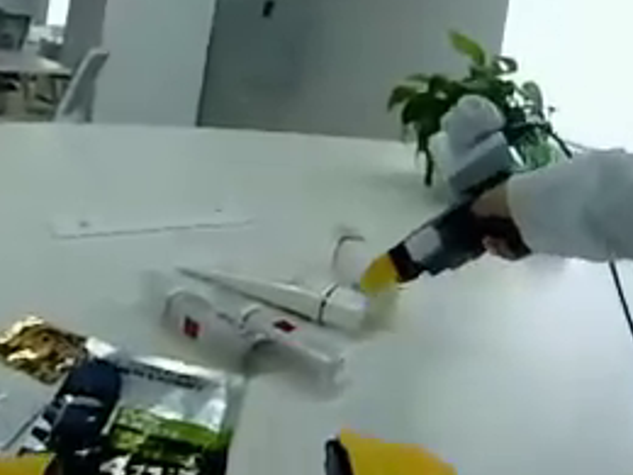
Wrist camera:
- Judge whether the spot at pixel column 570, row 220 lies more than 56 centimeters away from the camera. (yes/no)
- no
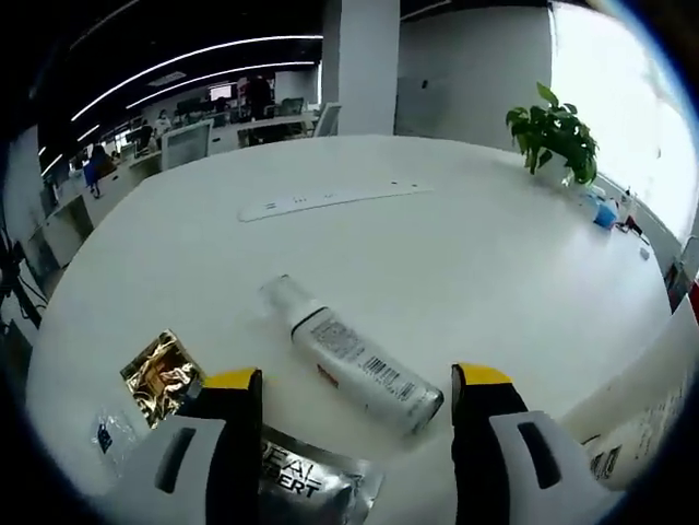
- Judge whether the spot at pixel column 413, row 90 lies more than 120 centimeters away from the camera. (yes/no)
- yes
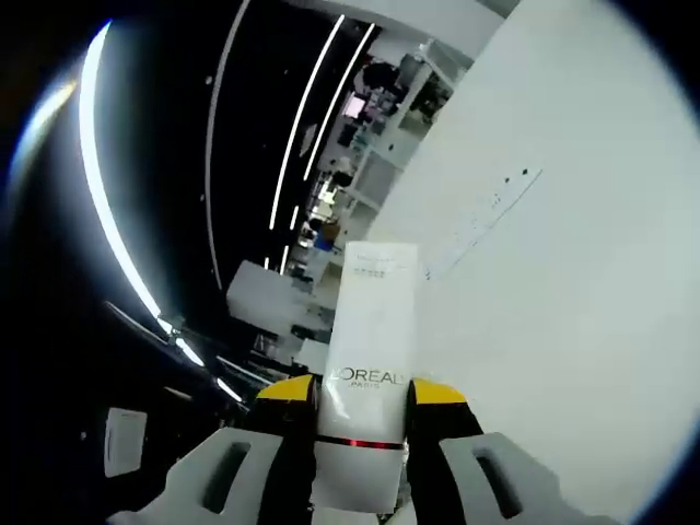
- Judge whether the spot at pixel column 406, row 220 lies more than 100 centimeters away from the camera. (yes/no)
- no
